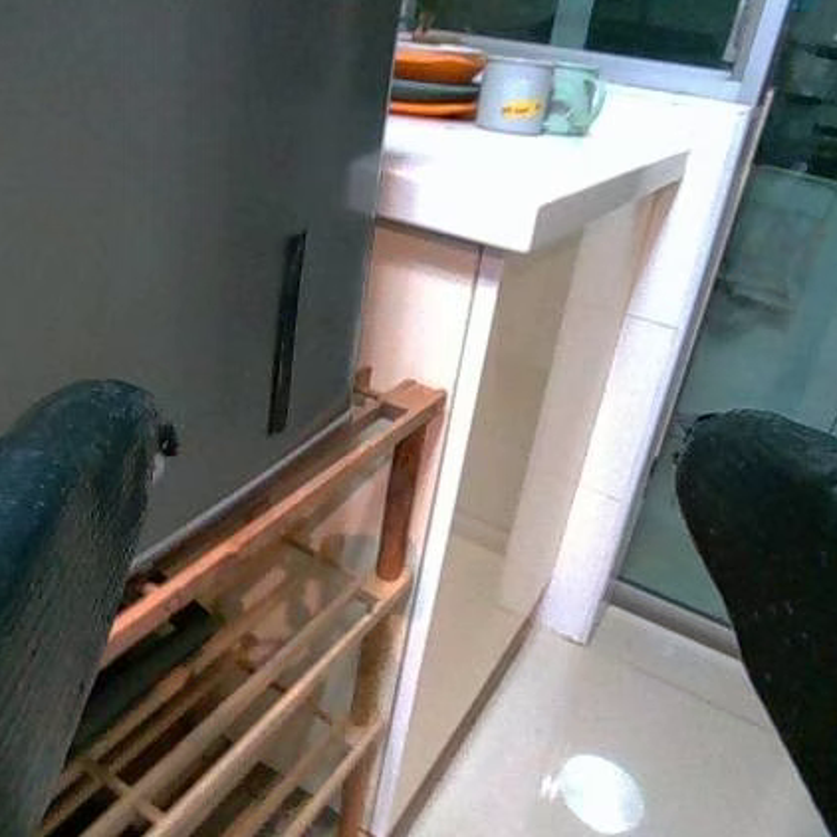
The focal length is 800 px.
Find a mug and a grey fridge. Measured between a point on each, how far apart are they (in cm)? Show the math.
Mug: pixel (580, 92), depth: about 93.2 cm
Grey fridge: pixel (54, 131), depth: about 27.2 cm
Difference across the image: about 42.9 cm
Depth difference = 93.2 - 27.2 = 66.0 cm
Distance = sqrt(difference across the image^2 + depth difference^2) = sqrt(42.9^2 + 66.0^2) = 78.7 cm
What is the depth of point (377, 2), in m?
0.414
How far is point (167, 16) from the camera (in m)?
0.298
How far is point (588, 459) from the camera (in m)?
1.146
